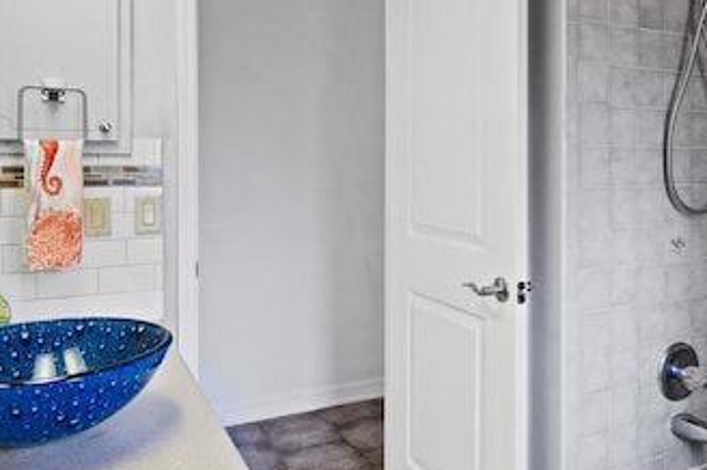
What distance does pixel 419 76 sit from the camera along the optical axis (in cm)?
209

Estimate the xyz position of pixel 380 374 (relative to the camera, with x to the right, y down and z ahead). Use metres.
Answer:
(0.16, 0.74, 3.63)

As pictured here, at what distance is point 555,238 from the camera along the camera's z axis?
175 cm

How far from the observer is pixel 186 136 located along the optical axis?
202 cm

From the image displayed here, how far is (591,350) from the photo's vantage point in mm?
1789

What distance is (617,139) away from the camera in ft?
5.78

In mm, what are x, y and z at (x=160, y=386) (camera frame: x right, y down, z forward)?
(-358, 279, 1295)

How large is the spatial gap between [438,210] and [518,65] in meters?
0.56

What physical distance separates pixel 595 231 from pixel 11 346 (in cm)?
140

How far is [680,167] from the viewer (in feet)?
6.16

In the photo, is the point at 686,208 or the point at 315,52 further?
the point at 315,52

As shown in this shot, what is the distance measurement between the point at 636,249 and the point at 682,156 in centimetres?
32

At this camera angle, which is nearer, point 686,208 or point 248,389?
point 686,208

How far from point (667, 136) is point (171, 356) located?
56.5 inches

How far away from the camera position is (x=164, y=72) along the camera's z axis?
6.41 ft

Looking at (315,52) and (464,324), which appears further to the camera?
(315,52)

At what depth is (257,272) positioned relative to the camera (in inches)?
130

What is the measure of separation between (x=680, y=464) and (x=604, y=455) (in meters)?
0.31

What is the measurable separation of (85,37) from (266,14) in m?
1.47

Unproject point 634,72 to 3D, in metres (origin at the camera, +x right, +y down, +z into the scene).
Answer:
(0.80, -0.46, 1.76)

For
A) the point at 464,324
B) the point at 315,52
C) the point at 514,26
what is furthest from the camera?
the point at 315,52

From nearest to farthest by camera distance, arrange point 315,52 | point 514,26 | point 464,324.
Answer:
point 514,26, point 464,324, point 315,52

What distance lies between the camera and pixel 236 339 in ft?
10.8
